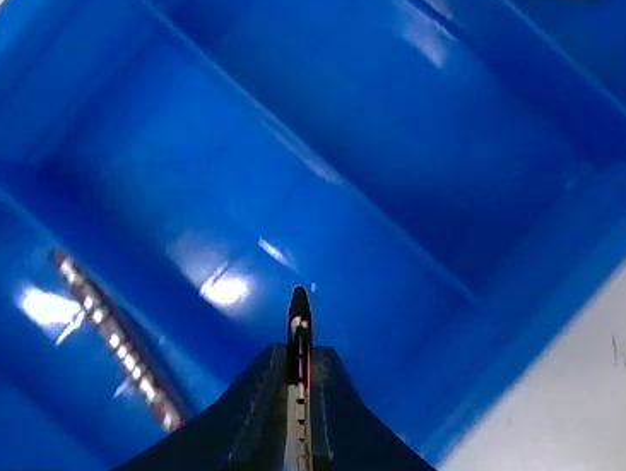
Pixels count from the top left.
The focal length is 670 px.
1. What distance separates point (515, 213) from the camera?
28.6 centimetres
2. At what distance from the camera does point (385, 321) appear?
28.7 centimetres
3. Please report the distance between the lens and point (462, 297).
28.4 centimetres
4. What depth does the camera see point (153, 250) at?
28.8 centimetres
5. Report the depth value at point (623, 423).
29.2 centimetres
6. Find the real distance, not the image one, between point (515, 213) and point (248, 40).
13.4 centimetres
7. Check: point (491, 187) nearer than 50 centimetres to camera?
Yes
